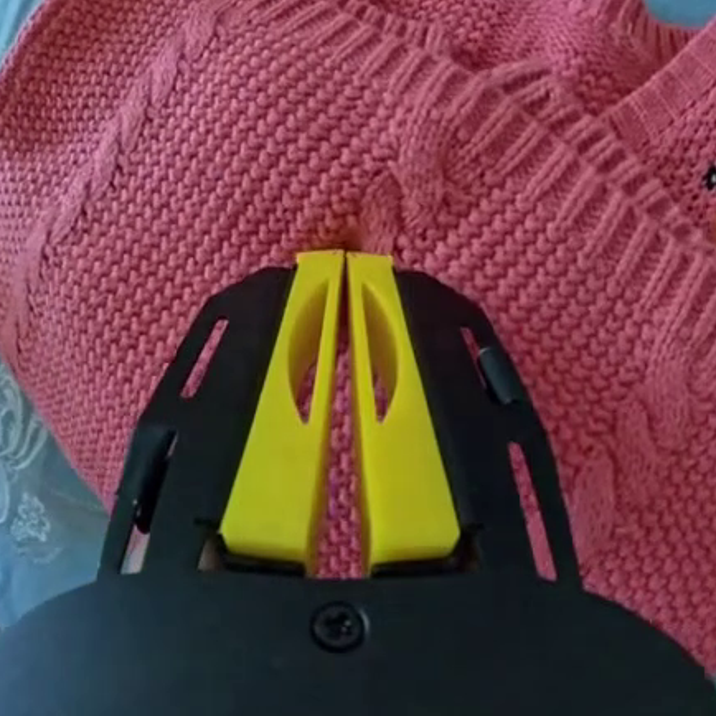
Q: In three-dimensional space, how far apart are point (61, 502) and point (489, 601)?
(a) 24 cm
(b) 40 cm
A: b
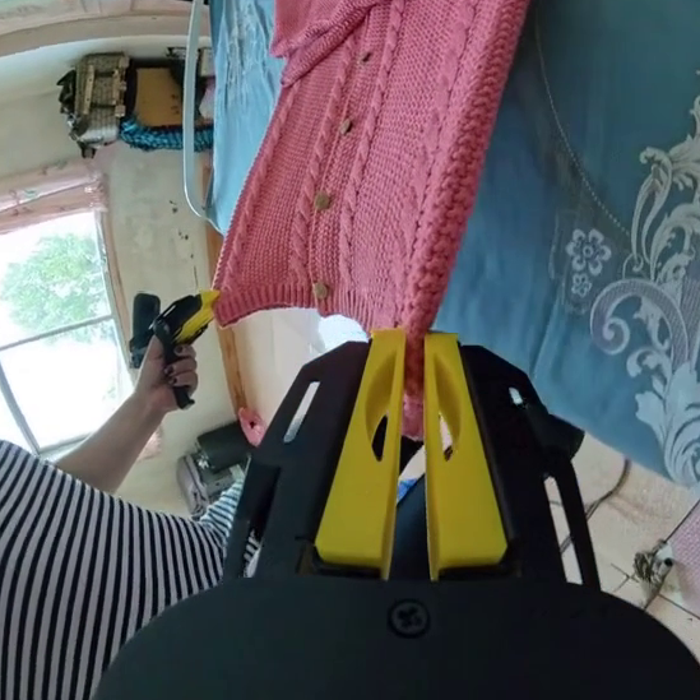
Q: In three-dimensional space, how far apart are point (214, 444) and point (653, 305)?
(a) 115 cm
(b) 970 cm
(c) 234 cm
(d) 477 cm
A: d
